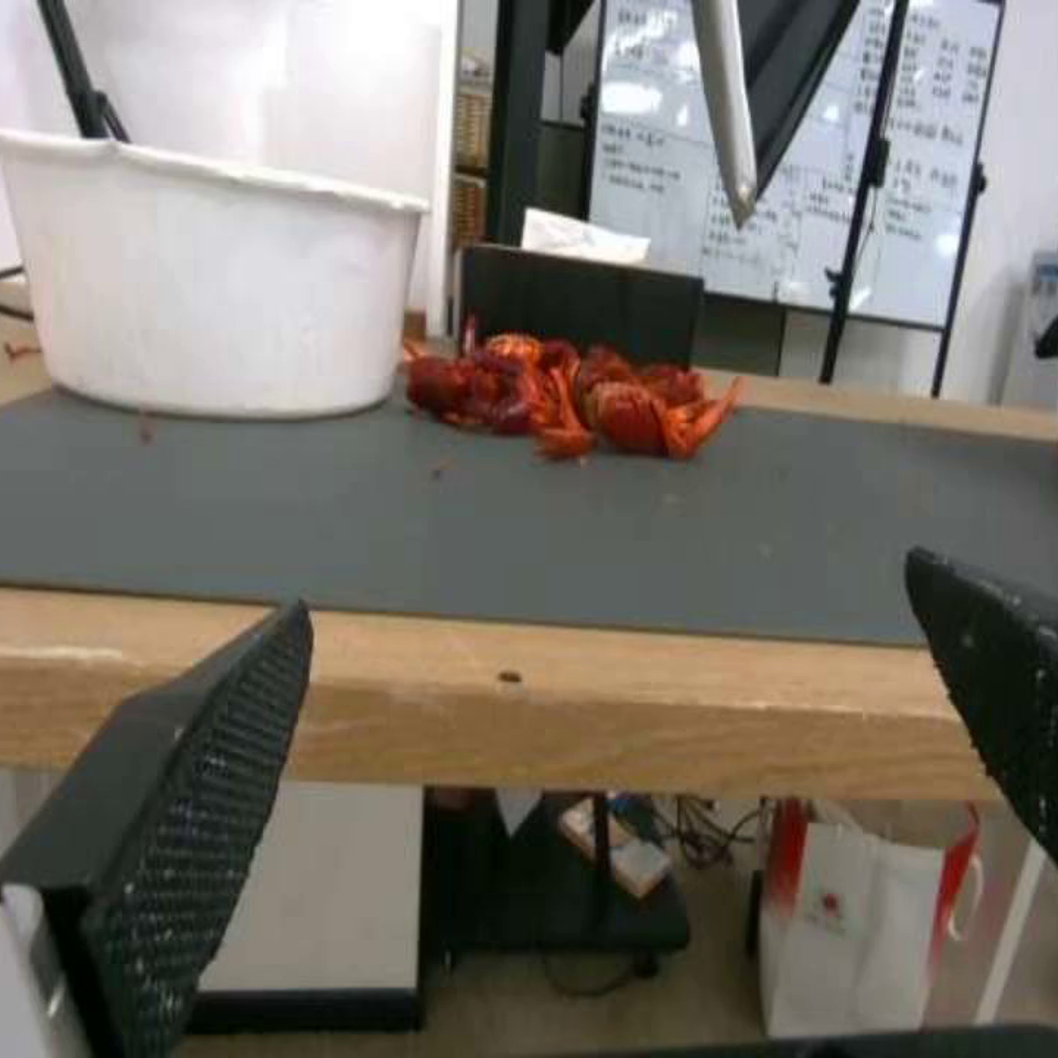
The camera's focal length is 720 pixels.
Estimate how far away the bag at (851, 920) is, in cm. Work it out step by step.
Real size ≈ 26.9 cm
Edge pixels: (760, 917), (952, 924)
Size in pixels = √((952 - 760)² + (924 - 917)²) = 192 px
Distance from the camera = focal length · real size / size in pixels = 720 · 26.9 / 192 = 100.9 cm
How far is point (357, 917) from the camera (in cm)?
100.1
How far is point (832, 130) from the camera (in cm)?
241.0
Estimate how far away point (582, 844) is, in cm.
126.5
